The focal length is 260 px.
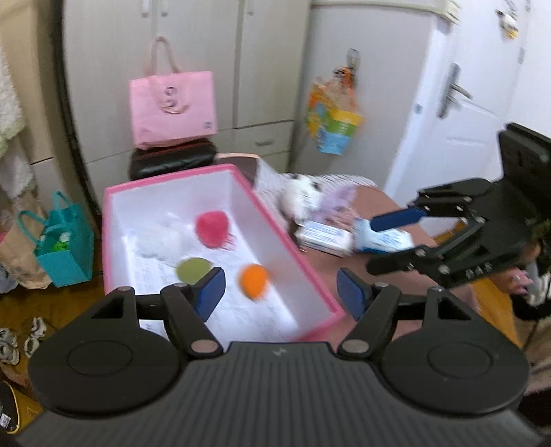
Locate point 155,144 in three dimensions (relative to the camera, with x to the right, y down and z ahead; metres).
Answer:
(-0.439, -0.243, 0.822)

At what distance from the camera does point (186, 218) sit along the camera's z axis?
408 millimetres

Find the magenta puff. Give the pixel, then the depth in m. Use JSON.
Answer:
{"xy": [212, 229], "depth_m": 0.385}

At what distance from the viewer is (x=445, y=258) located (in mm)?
150

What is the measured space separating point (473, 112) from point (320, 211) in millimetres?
975

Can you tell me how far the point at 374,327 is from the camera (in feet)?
0.216

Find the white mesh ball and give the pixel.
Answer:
(162, 239)

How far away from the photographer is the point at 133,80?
0.712 meters

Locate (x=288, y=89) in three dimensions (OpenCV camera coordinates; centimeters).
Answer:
(5.1, -59.8, 115.6)

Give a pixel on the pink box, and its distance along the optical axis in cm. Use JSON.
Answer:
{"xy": [286, 241], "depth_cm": 29.0}

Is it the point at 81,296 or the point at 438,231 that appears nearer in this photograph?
the point at 81,296

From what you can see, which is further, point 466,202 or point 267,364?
point 466,202

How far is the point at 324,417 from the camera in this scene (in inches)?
1.43

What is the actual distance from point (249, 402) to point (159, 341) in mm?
32

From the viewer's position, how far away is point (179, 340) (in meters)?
0.064

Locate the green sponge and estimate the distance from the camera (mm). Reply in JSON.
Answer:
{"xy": [194, 269], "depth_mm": 320}

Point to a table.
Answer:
(394,282)

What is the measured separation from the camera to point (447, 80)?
660 millimetres

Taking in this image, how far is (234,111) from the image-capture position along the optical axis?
1.080 meters

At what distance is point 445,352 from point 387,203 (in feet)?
1.850

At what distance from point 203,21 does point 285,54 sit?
16.50 inches

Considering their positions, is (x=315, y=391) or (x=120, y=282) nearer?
(x=315, y=391)

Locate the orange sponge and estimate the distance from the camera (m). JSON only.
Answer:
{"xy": [254, 284], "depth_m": 0.336}
